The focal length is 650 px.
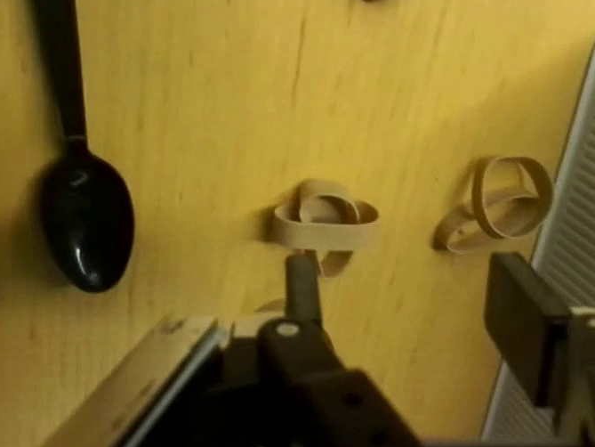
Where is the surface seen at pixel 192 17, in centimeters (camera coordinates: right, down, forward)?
(-4.0, -7.8, 24.7)

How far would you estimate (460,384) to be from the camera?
403mm

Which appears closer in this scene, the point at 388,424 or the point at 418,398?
the point at 388,424

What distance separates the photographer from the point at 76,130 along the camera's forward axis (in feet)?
0.805

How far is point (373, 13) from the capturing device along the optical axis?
0.886 ft

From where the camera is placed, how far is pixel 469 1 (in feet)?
0.924

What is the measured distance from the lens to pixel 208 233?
29.3cm

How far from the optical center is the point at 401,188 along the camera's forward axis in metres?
0.317

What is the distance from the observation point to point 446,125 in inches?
12.14

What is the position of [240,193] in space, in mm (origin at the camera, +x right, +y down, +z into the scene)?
(-25, -13, 290)

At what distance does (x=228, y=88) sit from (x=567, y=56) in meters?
0.166

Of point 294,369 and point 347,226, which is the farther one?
point 347,226

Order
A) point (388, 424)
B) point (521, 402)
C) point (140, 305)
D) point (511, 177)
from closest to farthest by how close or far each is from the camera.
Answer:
point (388, 424)
point (140, 305)
point (511, 177)
point (521, 402)

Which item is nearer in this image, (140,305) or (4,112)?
(4,112)

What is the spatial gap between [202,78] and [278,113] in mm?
36

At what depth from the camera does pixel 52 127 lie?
0.249m

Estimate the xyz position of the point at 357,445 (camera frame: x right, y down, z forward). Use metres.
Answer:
(0.008, 0.029, 0.085)

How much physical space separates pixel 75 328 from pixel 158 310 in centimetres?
3.8

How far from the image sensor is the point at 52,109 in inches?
9.69

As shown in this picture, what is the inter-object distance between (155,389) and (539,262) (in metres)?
0.308

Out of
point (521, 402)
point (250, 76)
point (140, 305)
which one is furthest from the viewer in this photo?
point (521, 402)

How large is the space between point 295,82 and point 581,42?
0.143 meters

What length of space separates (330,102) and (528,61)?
0.328 feet
